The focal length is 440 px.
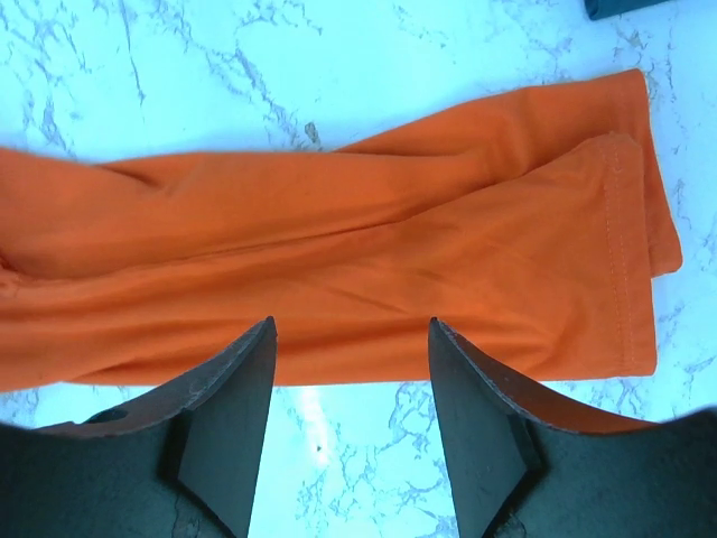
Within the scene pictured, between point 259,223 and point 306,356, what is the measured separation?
8.8 cm

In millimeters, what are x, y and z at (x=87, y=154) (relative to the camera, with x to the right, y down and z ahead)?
(-186, -80, 300)

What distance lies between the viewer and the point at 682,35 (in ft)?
0.784

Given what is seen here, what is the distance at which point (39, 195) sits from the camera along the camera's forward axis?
294 mm

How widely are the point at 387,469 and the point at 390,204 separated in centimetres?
17.0

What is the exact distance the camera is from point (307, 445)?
11.47 inches

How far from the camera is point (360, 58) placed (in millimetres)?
267

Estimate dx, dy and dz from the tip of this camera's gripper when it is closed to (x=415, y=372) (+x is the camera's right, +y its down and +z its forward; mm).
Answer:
(38, 42, 120)

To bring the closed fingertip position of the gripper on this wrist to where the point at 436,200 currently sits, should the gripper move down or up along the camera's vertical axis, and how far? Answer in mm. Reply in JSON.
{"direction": "up", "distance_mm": 62}

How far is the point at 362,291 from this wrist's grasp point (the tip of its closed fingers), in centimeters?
10.8

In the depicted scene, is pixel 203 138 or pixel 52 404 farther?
pixel 52 404

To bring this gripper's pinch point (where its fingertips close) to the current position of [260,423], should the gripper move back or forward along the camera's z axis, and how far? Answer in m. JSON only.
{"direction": "back", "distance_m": 0.025}

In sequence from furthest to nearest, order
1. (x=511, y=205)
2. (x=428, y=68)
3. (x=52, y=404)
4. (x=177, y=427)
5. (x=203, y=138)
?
(x=52, y=404) > (x=203, y=138) > (x=428, y=68) > (x=511, y=205) > (x=177, y=427)

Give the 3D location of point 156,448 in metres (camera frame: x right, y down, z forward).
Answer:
(-0.028, 0.025, 0.061)

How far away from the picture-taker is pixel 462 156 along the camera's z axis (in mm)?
251

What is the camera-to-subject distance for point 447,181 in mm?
254

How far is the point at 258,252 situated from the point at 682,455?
0.824 feet

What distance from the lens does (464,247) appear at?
24.9cm

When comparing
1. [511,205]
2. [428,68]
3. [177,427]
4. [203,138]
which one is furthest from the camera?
[203,138]

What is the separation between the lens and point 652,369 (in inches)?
9.52

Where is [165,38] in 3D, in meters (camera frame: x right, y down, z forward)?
(-0.126, -0.152, 0.285)

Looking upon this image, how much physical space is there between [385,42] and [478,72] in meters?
0.059

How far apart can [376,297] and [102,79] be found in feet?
0.781

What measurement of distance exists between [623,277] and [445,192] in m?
0.108

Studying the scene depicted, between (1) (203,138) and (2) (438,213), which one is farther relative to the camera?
(1) (203,138)

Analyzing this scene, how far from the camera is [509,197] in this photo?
0.789 feet

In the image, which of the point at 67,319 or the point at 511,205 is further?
the point at 67,319
